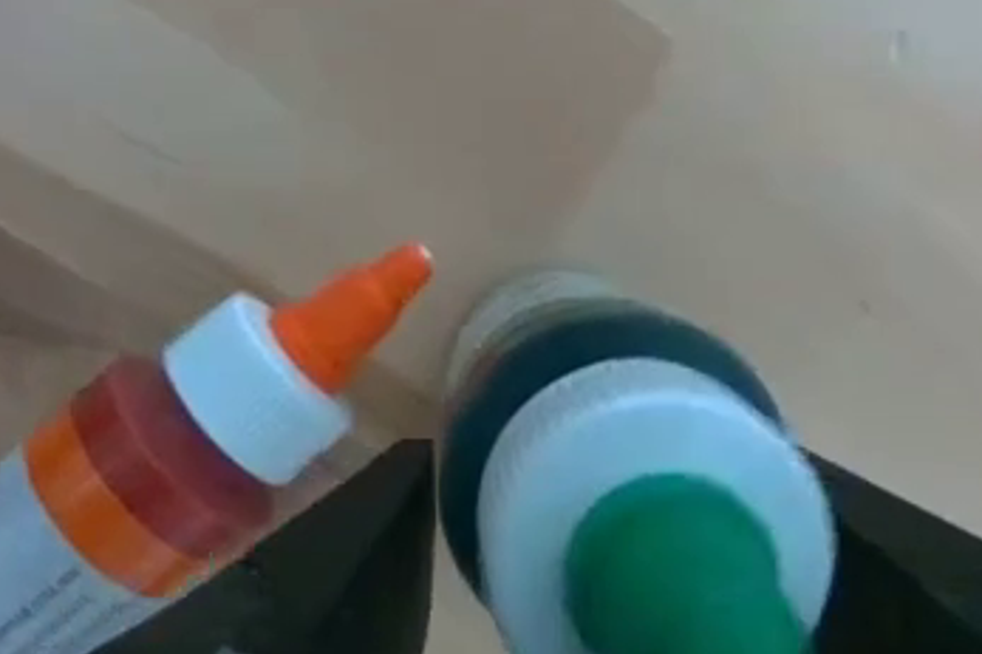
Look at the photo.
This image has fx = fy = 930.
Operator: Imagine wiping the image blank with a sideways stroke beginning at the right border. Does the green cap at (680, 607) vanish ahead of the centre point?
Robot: yes
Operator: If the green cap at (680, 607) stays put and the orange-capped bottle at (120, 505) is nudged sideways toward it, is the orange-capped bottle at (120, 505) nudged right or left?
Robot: right
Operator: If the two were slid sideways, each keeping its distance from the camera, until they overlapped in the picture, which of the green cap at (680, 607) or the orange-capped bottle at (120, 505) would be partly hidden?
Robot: the orange-capped bottle
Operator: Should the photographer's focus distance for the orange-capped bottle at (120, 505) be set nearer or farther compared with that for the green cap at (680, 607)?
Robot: farther
